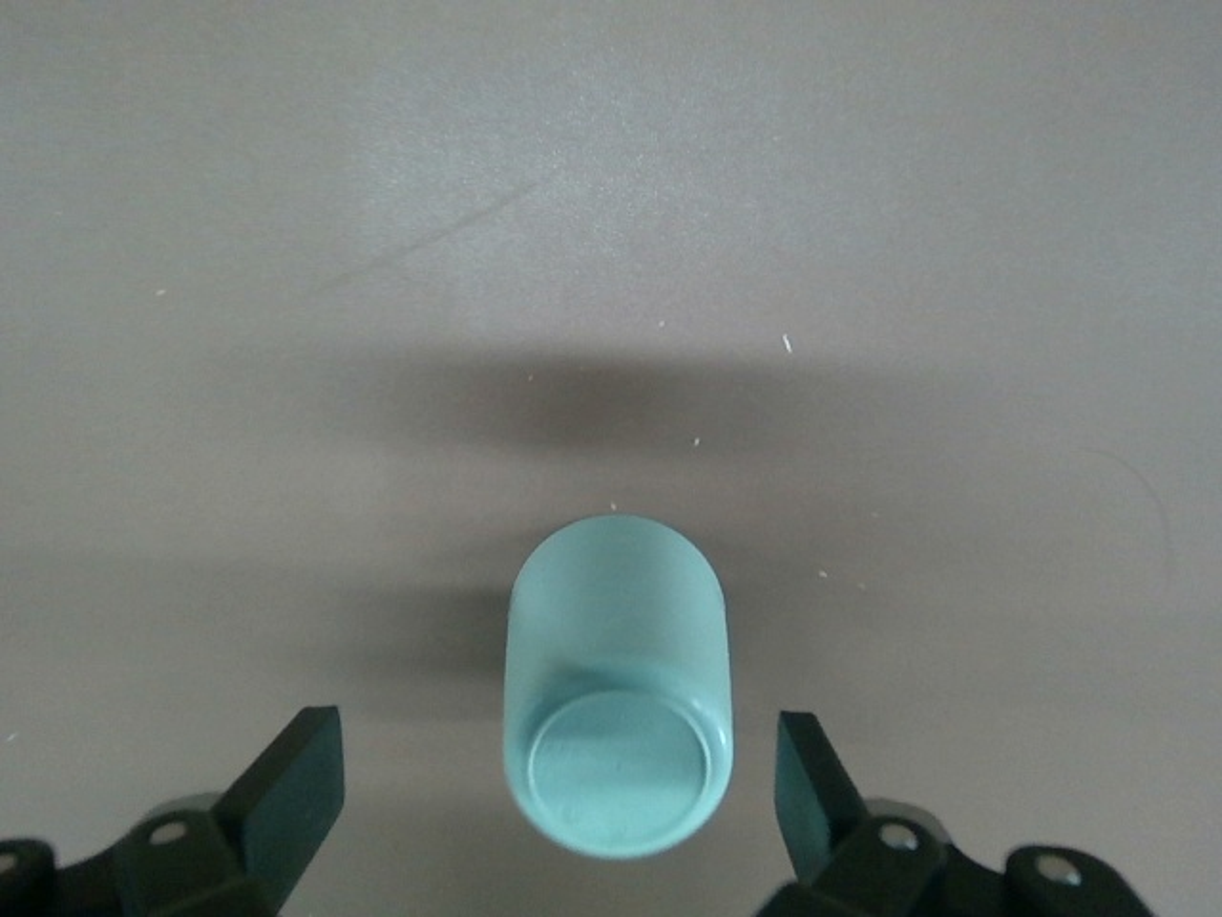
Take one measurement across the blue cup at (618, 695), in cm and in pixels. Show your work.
Actual size ≈ 10.0 cm
Edge pixels: (618, 516), (618, 856)
Apparent size = 856 - 516 = 340 px
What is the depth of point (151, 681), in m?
0.26
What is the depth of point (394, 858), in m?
0.28
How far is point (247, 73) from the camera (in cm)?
21.5
